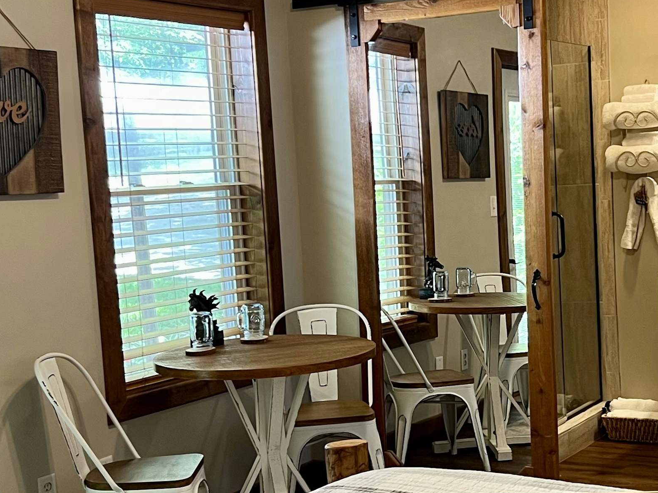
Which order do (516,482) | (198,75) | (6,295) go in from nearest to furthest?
(516,482) → (6,295) → (198,75)

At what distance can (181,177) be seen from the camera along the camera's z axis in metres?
4.54

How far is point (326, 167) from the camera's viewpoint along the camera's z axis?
197 inches

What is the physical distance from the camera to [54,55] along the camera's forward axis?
13.2ft

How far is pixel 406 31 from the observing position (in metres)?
4.79

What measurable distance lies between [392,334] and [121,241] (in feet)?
4.26

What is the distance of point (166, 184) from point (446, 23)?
135 cm

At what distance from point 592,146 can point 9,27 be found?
2.43 metres

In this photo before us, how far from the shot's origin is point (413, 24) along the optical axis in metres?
4.77

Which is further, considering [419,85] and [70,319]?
[419,85]

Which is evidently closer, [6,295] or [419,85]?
[6,295]

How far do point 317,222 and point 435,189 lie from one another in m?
0.61

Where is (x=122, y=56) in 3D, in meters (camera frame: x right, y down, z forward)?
(-0.76, -0.71, 4.31)

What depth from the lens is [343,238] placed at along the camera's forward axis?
497cm

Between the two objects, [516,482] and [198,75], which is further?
[198,75]

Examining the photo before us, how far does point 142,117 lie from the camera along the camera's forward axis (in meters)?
4.39

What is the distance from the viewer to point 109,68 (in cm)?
426

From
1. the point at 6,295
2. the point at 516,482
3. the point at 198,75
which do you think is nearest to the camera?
the point at 516,482

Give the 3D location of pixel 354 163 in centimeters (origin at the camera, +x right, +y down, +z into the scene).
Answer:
(12, -36, 490)

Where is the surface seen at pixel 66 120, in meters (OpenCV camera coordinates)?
(-0.91, -0.44, 4.06)

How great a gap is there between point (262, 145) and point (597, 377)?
1.87 metres

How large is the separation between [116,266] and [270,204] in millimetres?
886

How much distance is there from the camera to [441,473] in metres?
2.47
